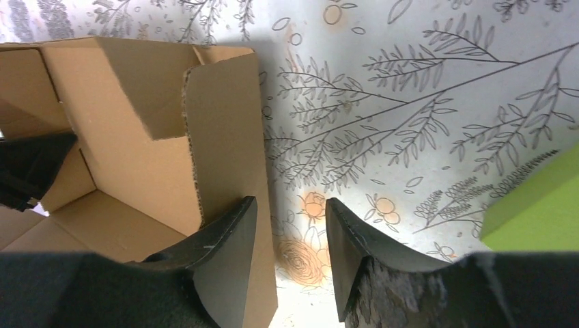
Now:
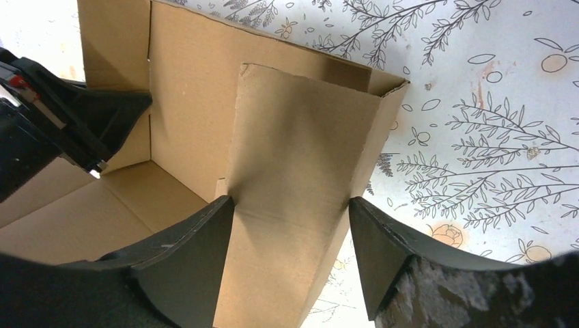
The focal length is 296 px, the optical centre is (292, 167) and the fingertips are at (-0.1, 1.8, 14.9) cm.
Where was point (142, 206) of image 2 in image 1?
[90, 234]
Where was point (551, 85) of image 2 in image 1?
[337, 36]
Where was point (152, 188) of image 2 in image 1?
[100, 215]
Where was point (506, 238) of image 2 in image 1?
[357, 195]
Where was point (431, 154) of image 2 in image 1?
[278, 126]
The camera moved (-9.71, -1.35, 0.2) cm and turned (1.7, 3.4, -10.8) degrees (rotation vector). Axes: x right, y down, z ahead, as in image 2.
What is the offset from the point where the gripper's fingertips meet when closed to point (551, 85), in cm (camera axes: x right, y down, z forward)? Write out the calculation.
In image 1: (337, 36)
Lens distortion: small
With the camera's turn undone = (337, 36) rotated by (-1.7, -3.4, 10.8) degrees = (341, 56)
Shift in x = 341 - 551 = -210 px
Pixels from centre = 341 - 292 = 49 px
Depth = (focal length * move right - pixels from centre * move ahead) / shift = (296 * (-9.71) - 49 * 0.2) / (-210) = (-2874.16 - 9.8) / (-210) = -2883.96 / (-210) = 13.7 cm
Right of the camera ~ 12.2 cm
Down from the camera ~ -3.9 cm
From the fingertips = (right, down, depth) - fingertips = (12.2, -3.9, 13.7) - (-0.1, 1.8, 14.9) = (12.3, -5.7, -1.2) cm
If I closed now, would that point be between the fingertips? no
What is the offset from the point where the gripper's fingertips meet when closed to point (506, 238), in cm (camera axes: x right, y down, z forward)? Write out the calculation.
In image 1: (357, 195)
Lens distortion: small
With the camera's turn undone = (357, 195) rotated by (-1.7, -3.4, 10.8) degrees = (332, 213)
Shift in x = 332 - 506 = -174 px
Pixels from centre = 332 - 292 = 40 px
Depth = (focal length * move right - pixels from centre * move ahead) / shift = (296 * (-9.71) - 40 * 0.2) / (-174) = (-2874.16 - 8) / (-174) = -2882.16 / (-174) = 16.6 cm
Right of the camera ~ 12.2 cm
Down from the camera ~ 4.0 cm
From the fingertips = (right, down, depth) - fingertips = (12.2, 4.0, 16.6) - (-0.1, 1.8, 14.9) = (12.3, 2.2, 1.7) cm
If I closed now, would that point be between the fingertips? no
